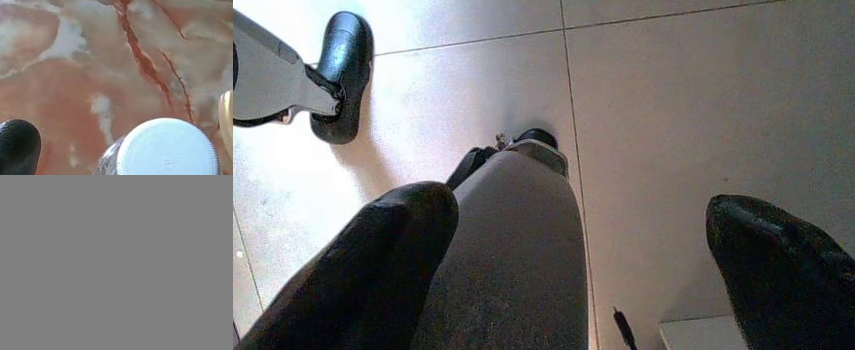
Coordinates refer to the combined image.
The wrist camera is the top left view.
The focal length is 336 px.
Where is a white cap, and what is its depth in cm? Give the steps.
Location: (167, 169)
Endpoints: (117, 170), (218, 170)
Span in the image = 218 - 117 = 101 px
Real span ~ 2.9 cm
Distance = focal length * real span / span in the image = 336 * 2.9 / 101 = 9.6 cm
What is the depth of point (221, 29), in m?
0.28
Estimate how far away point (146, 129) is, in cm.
10.1
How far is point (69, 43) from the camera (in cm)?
27.2
